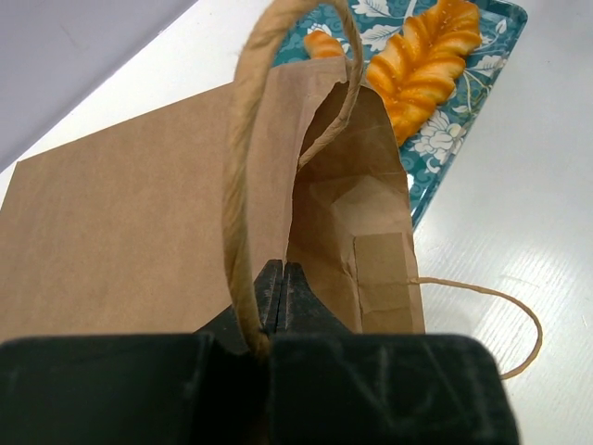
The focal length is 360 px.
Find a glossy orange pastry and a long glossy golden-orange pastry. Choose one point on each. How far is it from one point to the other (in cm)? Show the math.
Glossy orange pastry: at (321, 45), depth ≈ 42.0 cm
Long glossy golden-orange pastry: at (412, 74), depth ≈ 40.0 cm
Difference in the image plane ≈ 10.8 cm
Depth difference = 42.0 − 40.0 = 2.0 cm
Straight-line distance = √(difference in the image plane² + depth difference²) = √(10.8² + 2.0²) = 11.0 cm
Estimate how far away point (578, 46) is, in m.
0.43
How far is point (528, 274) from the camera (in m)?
0.34
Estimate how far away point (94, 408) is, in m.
0.03
